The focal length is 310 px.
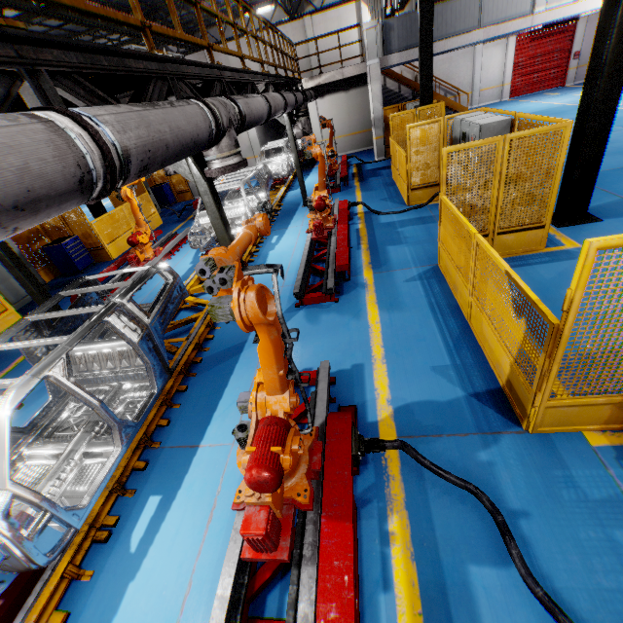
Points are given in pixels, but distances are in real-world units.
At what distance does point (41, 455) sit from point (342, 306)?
5.07 m

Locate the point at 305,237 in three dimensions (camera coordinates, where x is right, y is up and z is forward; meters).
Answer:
(-0.20, 2.30, 9.61)

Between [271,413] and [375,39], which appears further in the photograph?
[375,39]

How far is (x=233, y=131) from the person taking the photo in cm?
392

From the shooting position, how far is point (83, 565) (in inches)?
129

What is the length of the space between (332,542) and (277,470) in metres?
0.71

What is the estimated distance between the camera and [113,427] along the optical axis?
3.66 m

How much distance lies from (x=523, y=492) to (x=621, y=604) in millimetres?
850

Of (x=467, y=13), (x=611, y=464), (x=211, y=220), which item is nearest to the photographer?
(x=611, y=464)

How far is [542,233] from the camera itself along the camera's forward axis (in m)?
6.07

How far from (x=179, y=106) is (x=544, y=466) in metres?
4.94

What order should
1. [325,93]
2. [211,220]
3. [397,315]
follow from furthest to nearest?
[325,93] → [397,315] → [211,220]

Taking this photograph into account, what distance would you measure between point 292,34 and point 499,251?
84.8 feet

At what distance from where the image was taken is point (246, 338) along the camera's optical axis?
5957 mm

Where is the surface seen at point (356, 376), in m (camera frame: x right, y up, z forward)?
(0.67, -0.95, 4.59)

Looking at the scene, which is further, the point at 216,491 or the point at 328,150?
the point at 328,150

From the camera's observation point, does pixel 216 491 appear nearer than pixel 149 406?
Yes

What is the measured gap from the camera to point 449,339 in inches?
189

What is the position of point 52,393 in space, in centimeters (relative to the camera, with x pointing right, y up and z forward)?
(-391, -124, 470)

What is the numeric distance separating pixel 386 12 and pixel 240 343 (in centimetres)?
2757

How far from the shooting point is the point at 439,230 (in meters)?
6.16

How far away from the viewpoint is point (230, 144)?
390cm

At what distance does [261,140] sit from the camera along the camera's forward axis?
20.5 m
